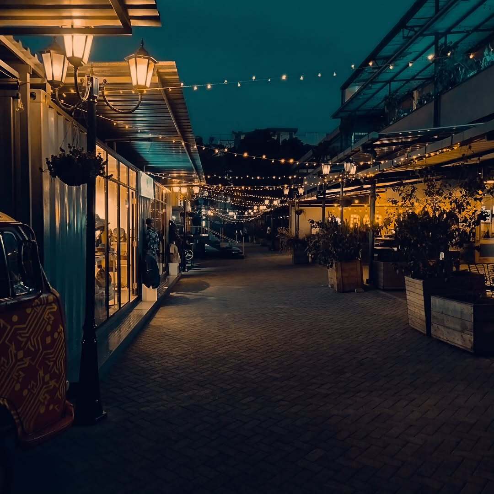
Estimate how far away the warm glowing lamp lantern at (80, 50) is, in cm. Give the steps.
Edge pixels: (78, 34), (78, 67)
Physical span ≈ 33.5 cm
Apparent span = 67 - 34 = 33 px
Focal length ≈ 470 px
Depth = focal length · physical span / apparent span = 470 · 33.5 / 33 = 477.1 cm
